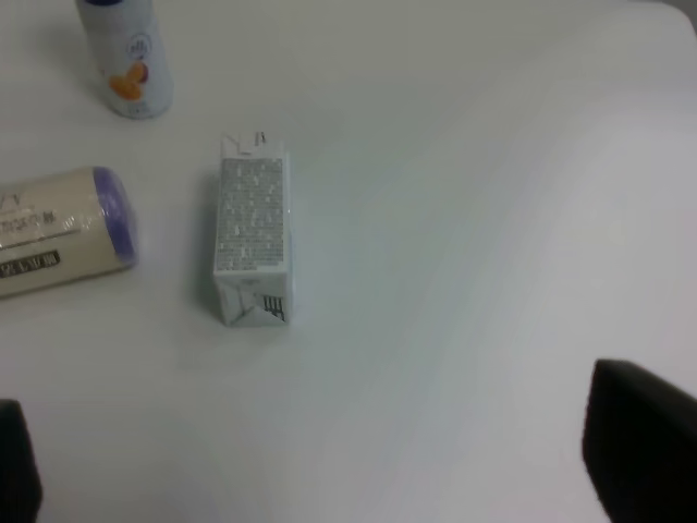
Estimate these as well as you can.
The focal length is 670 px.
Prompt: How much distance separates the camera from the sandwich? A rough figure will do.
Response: The camera can't see the sandwich from here.

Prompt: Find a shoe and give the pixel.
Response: I'd need a view that shows the shoe, and this one doesn't.

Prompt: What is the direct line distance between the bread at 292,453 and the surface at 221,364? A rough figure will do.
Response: I don't see the bread anywhere in the frame.

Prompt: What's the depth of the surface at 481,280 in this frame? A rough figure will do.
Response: 444 mm

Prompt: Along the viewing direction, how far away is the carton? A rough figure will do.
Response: 376 mm

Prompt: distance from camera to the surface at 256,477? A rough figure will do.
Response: 363 mm

